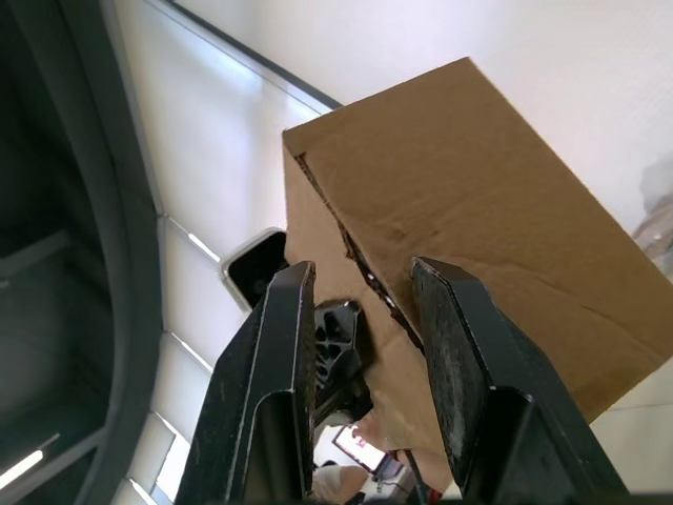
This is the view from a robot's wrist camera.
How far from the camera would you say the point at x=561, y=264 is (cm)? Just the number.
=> 10.9
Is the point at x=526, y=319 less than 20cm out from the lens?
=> yep
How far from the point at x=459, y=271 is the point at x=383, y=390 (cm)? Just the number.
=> 6.9
